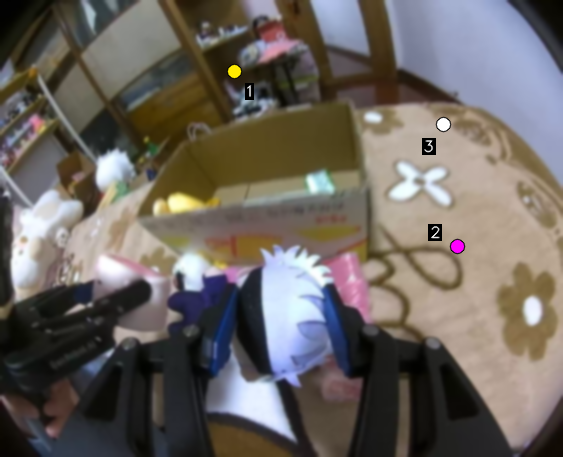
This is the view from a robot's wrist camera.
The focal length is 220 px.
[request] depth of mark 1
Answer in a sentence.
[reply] It's roughly 113.2cm from the lens.
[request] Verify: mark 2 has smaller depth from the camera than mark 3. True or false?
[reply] true
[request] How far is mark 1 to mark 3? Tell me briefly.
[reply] ~136.8cm
